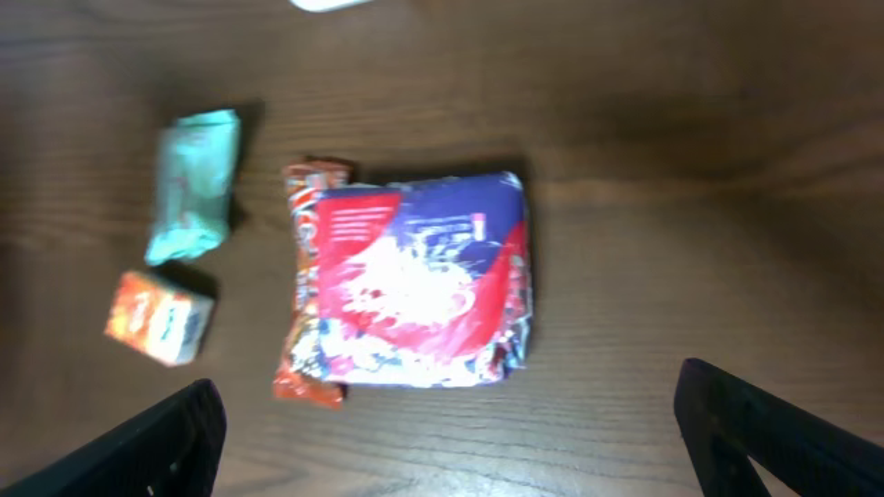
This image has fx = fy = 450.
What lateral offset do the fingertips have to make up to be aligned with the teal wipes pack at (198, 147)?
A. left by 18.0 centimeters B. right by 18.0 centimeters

A.

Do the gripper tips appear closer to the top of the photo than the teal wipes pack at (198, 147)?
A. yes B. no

B.

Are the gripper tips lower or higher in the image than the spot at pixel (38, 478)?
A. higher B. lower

A.

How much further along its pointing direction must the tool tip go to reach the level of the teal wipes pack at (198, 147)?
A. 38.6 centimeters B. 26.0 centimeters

B.

